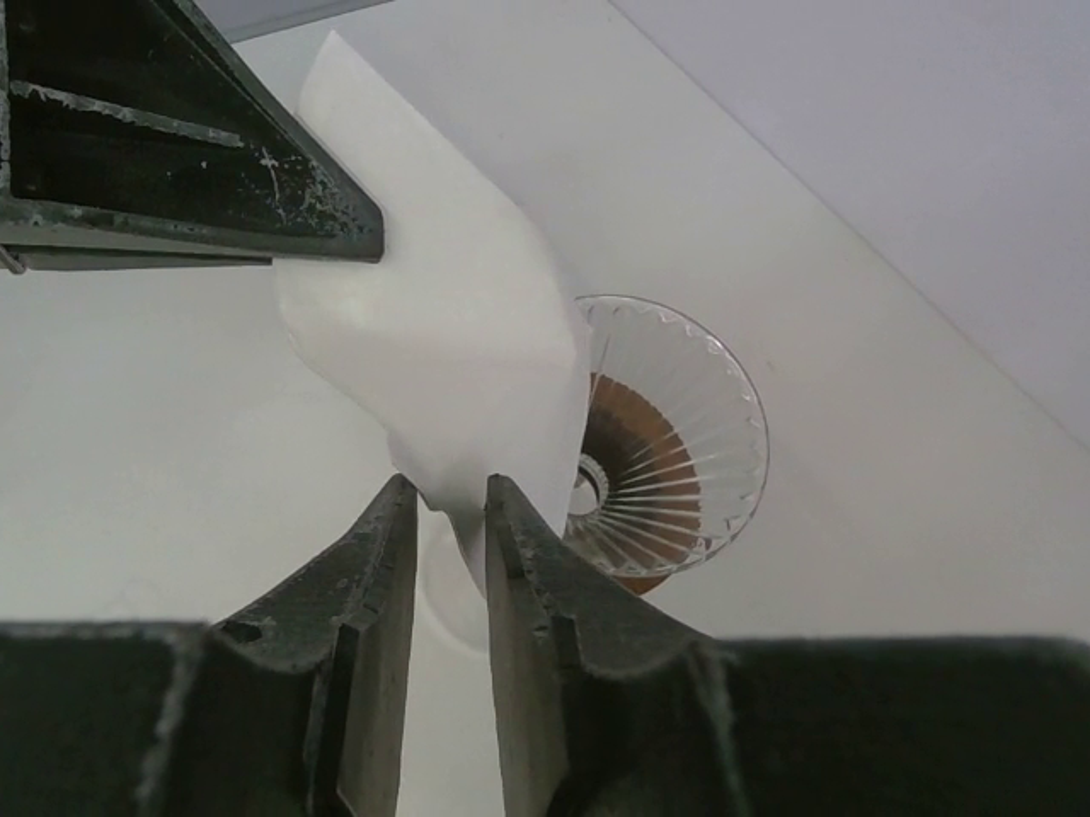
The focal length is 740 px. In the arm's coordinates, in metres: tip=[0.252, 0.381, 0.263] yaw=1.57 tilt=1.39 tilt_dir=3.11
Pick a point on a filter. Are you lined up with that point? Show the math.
Filter: at (676, 434)
Spot straight below the gripper: (363, 678)
Offset right in the image ~ 0.110 m
Offset up in the image ~ 0.074 m
Image right, in the arm's axes = (cos(yaw), sin(yaw)) = (cos(1.57), sin(1.57)) = (0.001, 1.000)
Image up, in the arm's axes = (-sin(yaw), cos(yaw)) = (-1.000, 0.001)
Move = offset right * image right + offset up * image up = 0.110 * (0.001, 1.000) + 0.074 * (-1.000, 0.001) = (-0.074, 0.110) m
New position = tip + move = (0.252, 0.381) + (-0.074, 0.110) = (0.178, 0.491) m
Distance to move = sqrt((-0.074)**2 + 0.110**2) = 0.133 m
Lined up (within 0.02 m)? 0.133 >= 0.02, so no
